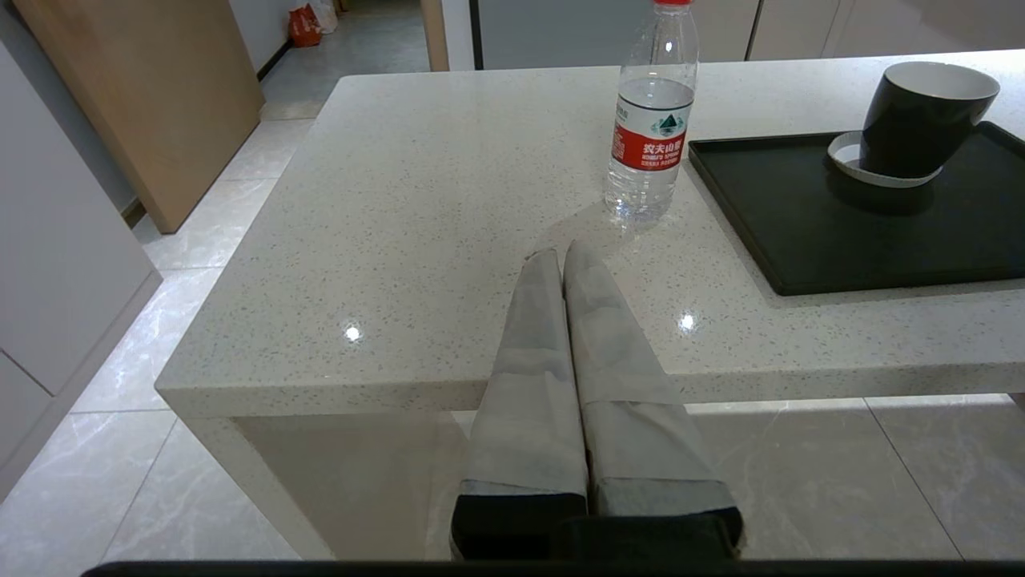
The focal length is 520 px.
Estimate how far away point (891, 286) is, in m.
0.41
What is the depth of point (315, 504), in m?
0.54
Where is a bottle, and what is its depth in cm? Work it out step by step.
Pixel: (649, 121)
Edges: (615, 107), (689, 120)
Apparent size = √((689 - 615)² + (120 - 107)²) = 75 px
Physical size ≈ 6.2 cm
Depth = focal length · physical size / apparent size = 520 · 6.2 / 75 = 43.0 cm
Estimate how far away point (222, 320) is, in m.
0.43
